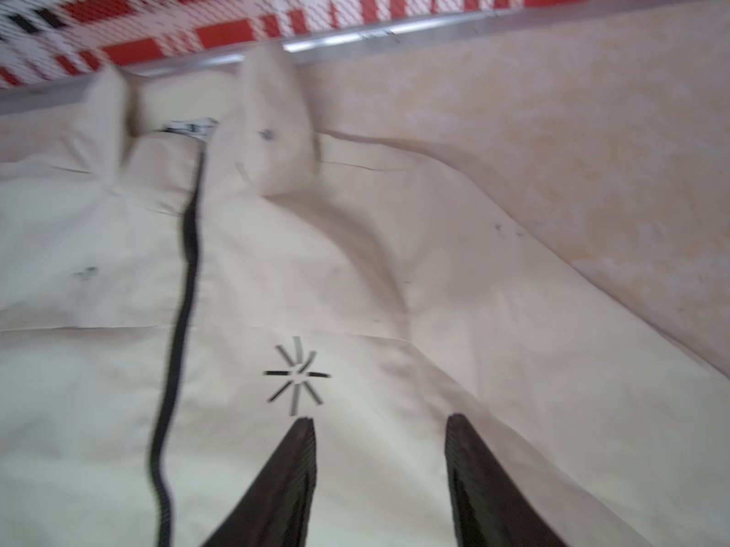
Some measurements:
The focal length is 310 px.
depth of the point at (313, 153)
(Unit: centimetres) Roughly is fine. ~29 cm.
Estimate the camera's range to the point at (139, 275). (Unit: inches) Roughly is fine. ~11 in.
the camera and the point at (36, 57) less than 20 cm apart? No.
